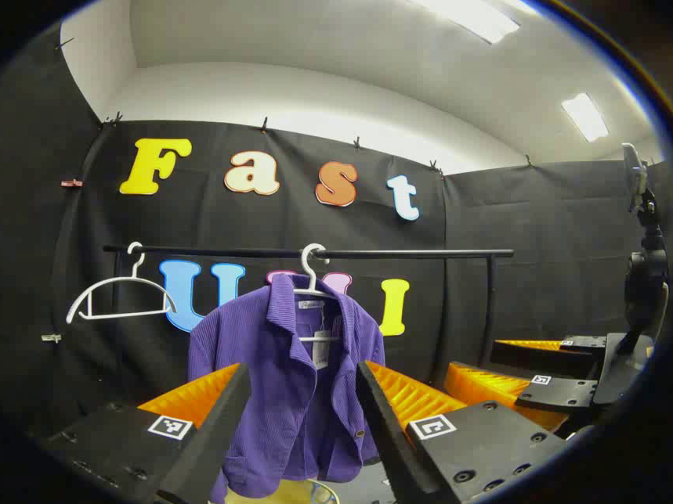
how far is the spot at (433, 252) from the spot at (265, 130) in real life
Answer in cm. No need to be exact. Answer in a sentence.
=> The spot at (265, 130) and the spot at (433, 252) sit about 103 cm from each other.
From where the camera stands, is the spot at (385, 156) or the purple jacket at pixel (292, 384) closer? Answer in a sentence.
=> Of the spot at (385, 156) and the purple jacket at pixel (292, 384), the one in front from the camera's view is the purple jacket at pixel (292, 384).
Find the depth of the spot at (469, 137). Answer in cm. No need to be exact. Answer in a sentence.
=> The spot at (469, 137) appears at a camera distance of 170 cm.
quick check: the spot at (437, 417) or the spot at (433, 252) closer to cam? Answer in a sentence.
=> Of the spot at (437, 417) and the spot at (433, 252), the camera is closer to the spot at (437, 417).
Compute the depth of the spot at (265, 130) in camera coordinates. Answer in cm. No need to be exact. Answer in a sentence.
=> Relative to the camera, the spot at (265, 130) sits at a depth of 103 cm.
